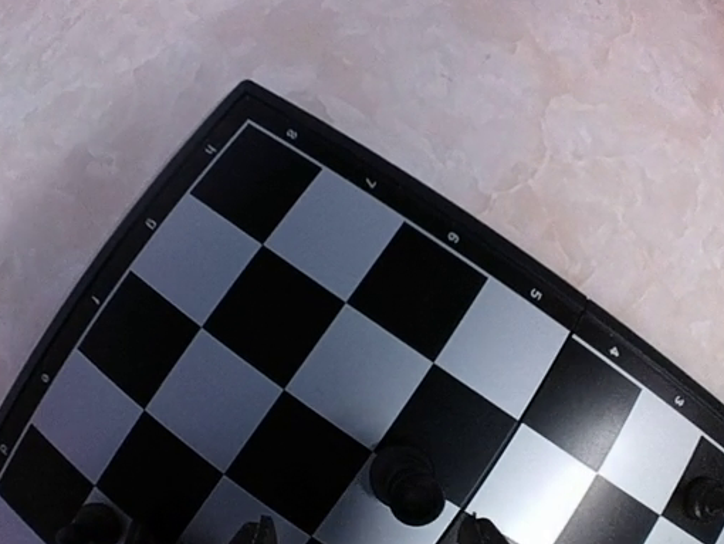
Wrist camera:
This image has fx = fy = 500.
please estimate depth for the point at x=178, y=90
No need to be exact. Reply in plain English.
Roughly 187 mm from the viewpoint.
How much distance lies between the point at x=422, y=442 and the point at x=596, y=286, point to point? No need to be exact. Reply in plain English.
Around 87 mm, point to point.
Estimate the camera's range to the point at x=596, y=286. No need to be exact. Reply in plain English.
It's roughly 170 mm from the lens.
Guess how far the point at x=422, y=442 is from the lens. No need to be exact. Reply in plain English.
Its depth is about 140 mm.
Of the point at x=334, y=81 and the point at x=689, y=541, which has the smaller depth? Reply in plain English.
The point at x=689, y=541 sits closer.
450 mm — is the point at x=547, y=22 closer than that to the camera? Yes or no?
Yes
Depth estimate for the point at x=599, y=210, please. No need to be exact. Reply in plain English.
The depth is 177 mm.
